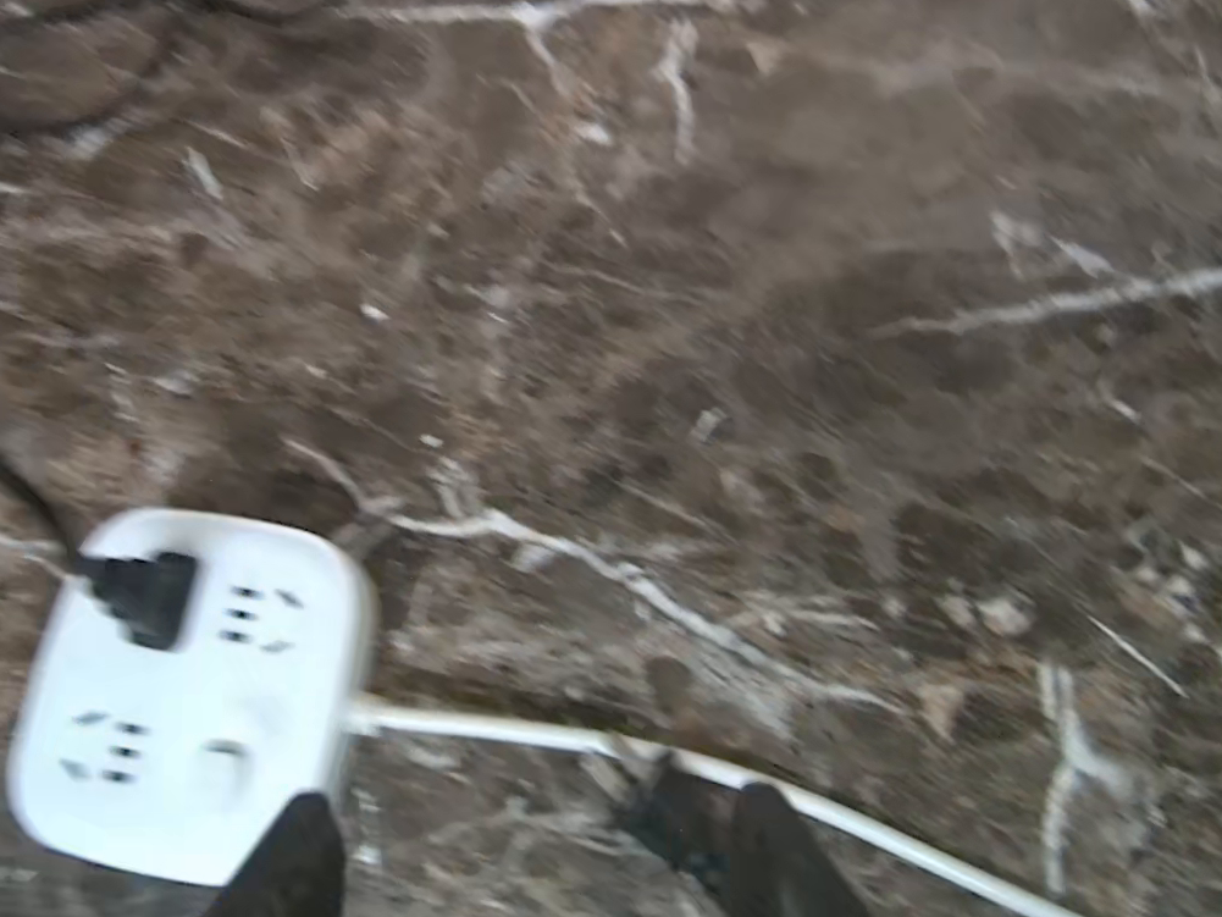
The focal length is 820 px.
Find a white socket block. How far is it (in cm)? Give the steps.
Location: (164, 747)
Edge pixels: (35, 660), (346, 730)
Size in pixels = √((346 − 35)² + (730 − 660)²) = 319 px
Real size ≈ 10.4 cm
Distance from the camera = focal length × real size ÷ size in pixels = 820 × 10.4 ÷ 319 = 26.7 cm
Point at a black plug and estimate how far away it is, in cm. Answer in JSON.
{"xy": [139, 584], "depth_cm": 25.9}
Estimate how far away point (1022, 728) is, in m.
0.254
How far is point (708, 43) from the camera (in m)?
0.358
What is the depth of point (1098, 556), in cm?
27.0
